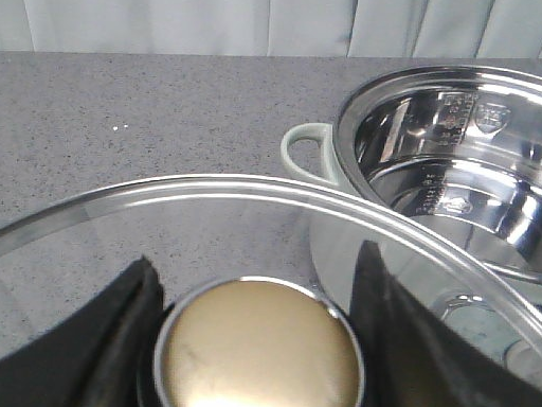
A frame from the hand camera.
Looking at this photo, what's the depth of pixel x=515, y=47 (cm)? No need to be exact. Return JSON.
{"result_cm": 74}
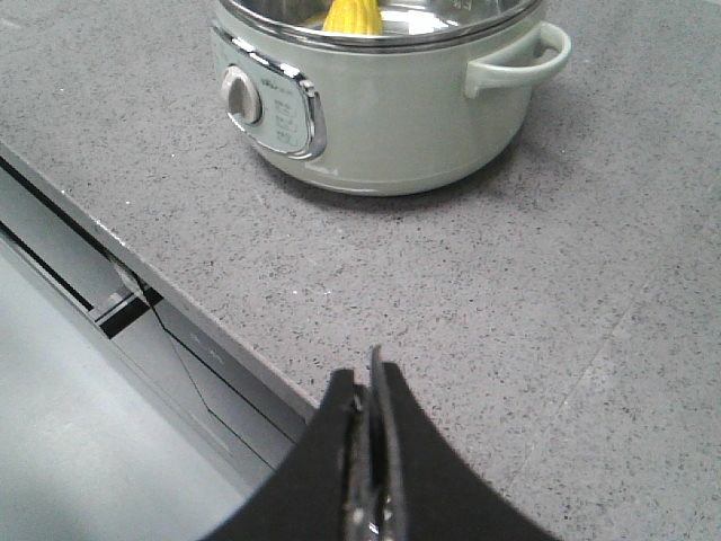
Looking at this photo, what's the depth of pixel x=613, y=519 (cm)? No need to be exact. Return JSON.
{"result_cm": 28}
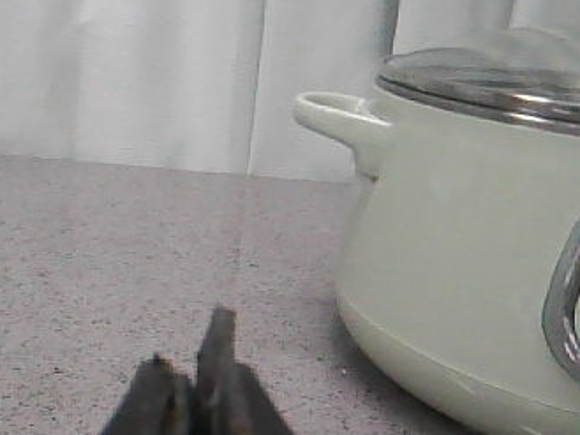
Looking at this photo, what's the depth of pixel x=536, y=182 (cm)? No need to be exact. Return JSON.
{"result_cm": 31}
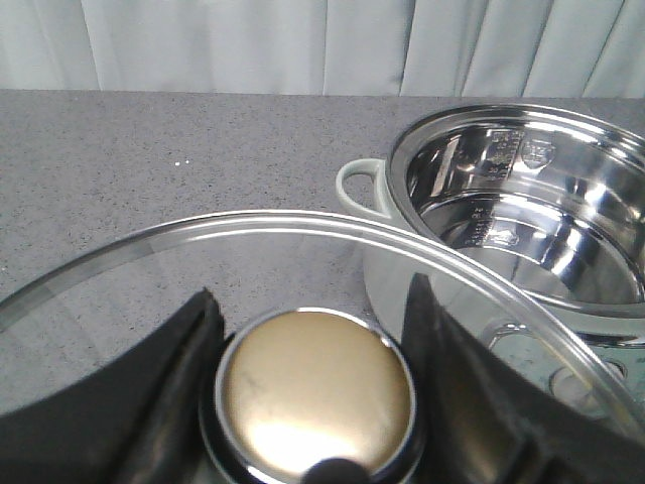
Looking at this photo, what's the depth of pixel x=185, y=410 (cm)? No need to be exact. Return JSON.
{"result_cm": 9}
